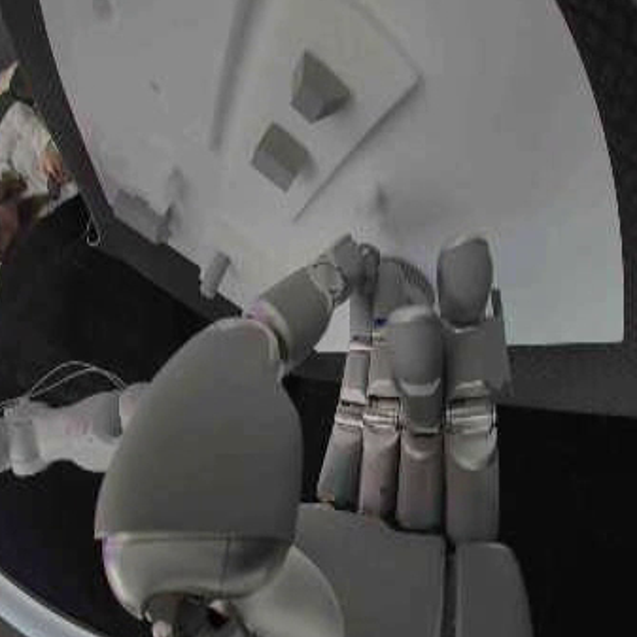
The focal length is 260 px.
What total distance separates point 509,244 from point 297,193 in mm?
118

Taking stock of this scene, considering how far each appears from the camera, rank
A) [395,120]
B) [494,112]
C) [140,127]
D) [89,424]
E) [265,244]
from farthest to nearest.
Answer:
[89,424] → [265,244] → [140,127] → [395,120] → [494,112]

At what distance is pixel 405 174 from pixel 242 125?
0.087 meters

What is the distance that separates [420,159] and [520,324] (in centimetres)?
11.5

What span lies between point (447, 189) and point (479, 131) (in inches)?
1.16

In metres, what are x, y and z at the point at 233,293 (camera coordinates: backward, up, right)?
(-0.312, 0.026, -0.107)

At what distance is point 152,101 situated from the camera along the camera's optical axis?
0.115 m

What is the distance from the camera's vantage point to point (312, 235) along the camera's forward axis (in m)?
0.180

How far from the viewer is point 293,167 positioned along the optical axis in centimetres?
11.1

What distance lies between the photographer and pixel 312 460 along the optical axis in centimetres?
94.1

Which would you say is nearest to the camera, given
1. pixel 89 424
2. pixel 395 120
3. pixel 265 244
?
pixel 395 120

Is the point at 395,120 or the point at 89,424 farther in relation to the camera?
the point at 89,424

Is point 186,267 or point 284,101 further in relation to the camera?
point 186,267

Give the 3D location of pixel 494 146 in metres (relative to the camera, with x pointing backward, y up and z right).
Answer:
(-0.080, 0.057, 0.069)

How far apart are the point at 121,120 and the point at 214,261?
0.420ft

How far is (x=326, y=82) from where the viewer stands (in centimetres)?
8.0

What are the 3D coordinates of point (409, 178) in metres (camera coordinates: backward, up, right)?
(-0.113, 0.054, 0.043)

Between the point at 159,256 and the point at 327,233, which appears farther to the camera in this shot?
the point at 159,256

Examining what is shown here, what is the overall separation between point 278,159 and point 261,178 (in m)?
0.047

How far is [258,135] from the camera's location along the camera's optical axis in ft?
0.396

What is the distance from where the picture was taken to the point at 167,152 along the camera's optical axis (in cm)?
15.2

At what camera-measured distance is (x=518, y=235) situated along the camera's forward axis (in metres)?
0.101

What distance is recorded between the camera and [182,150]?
0.491 ft
